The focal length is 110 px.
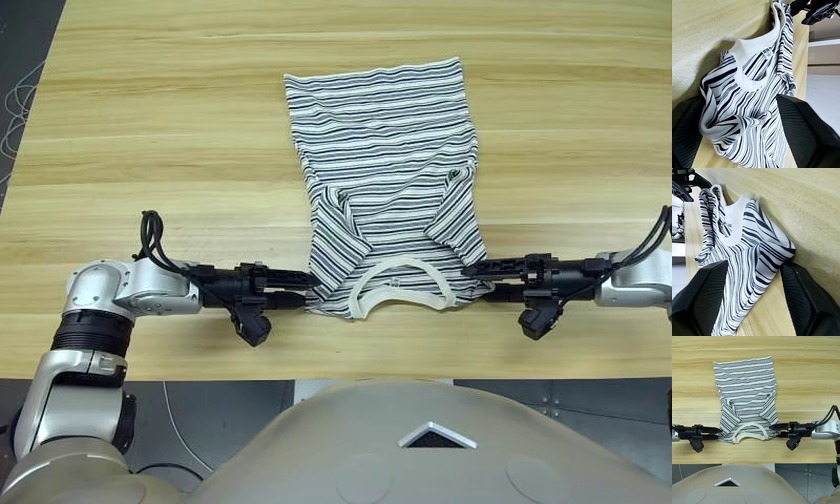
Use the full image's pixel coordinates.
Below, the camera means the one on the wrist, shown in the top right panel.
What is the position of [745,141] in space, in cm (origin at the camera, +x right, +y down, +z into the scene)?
(-1.2, 6.9, 12.3)

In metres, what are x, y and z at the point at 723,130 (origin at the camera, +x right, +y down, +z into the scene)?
(-0.025, 0.036, 0.077)

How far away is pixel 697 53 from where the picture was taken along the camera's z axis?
3.11 inches

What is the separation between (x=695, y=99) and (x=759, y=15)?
0.140 m

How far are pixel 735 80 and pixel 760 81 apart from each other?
0.176 feet

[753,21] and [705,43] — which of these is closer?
[705,43]

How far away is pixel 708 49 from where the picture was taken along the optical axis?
87mm

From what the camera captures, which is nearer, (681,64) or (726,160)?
(681,64)

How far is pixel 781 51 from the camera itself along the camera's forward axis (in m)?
0.204

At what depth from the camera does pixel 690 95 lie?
0.246 ft

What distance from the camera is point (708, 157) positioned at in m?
0.089

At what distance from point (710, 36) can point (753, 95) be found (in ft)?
0.264

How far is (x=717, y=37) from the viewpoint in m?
0.093

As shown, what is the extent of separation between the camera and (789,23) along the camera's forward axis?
226 millimetres

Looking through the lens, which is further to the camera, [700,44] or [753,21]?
[753,21]

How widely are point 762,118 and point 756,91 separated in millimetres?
44

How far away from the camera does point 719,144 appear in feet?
0.260
